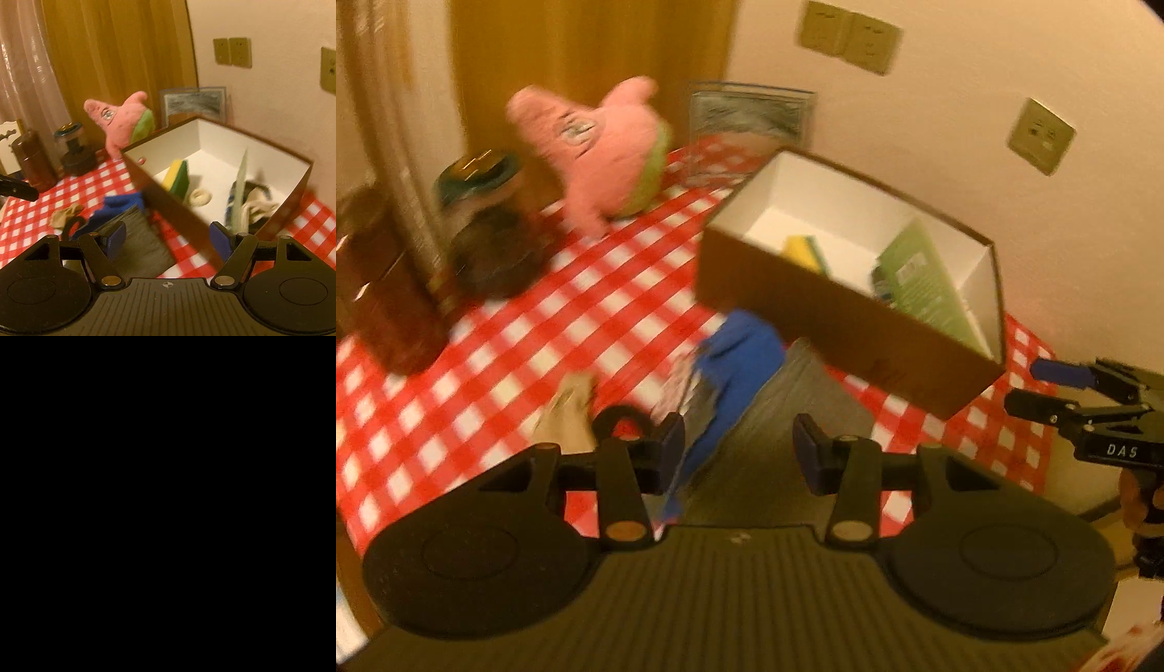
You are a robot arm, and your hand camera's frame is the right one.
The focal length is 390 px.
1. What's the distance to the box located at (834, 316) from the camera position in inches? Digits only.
14.5
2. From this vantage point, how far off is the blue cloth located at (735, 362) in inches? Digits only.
14.3
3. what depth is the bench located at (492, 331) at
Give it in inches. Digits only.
14.9
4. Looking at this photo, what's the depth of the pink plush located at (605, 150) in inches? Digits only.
16.5
